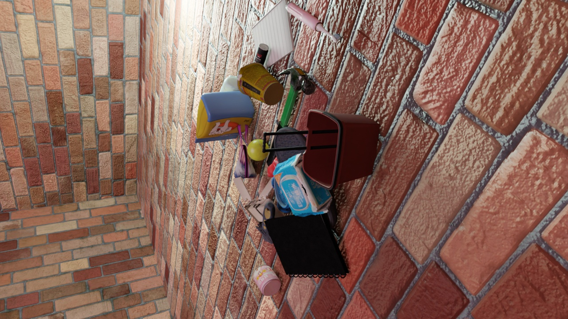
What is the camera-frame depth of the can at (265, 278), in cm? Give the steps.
Edges: (258, 267), (275, 293)
True span across the view ≈ 9.9 cm
Span in pixels = √((275 - 258)² + (293 - 267)²) = 31 px
Focal length ≈ 410 px
Distance = focal length · true span / span in pixels = 410 · 9.9 / 31 = 130.9 cm
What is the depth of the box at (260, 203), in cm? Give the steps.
Edges: (240, 177), (258, 221)
True span across the view ≈ 14.3 cm
Span in pixels = √((258 - 240)² + (221 - 177)²) = 48 px
Distance = focal length · true span / span in pixels = 410 · 14.3 / 48 = 122.1 cm
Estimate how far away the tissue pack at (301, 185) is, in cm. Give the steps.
Edges: (279, 163), (317, 214)
True span across the view ≈ 14.3 cm
Span in pixels = √((317 - 279)² + (214 - 163)²) = 64 px
Distance = focal length · true span / span in pixels = 410 · 14.3 / 64 = 91.6 cm
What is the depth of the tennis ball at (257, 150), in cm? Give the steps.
Edges: (247, 152), (269, 152)
True span across the view ≈ 6.6 cm
Span in pixels = 269 - 247 = 22 px
Distance = focal length · true span / span in pixels = 410 · 6.6 / 22 = 123.0 cm
